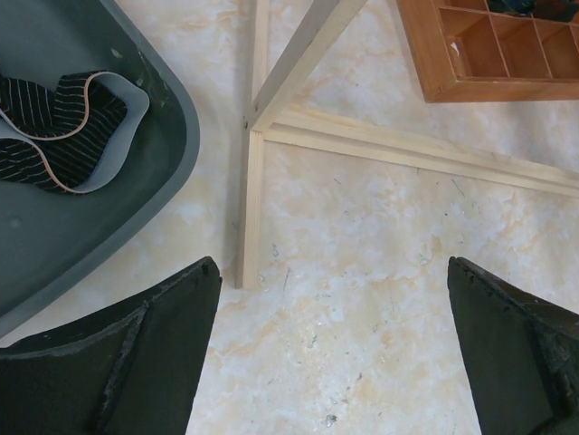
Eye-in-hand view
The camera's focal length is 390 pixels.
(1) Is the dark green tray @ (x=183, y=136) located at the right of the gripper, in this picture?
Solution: nope
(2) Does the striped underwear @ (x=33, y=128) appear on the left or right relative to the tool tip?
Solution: The lateral correction needed for the striped underwear @ (x=33, y=128) is to the left.
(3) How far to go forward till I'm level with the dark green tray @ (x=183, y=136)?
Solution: The forward offset of the dark green tray @ (x=183, y=136) from the gripper's fingertips along the tool axis is 12.5 centimeters.
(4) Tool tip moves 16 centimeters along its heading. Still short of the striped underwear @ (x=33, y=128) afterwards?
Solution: nope
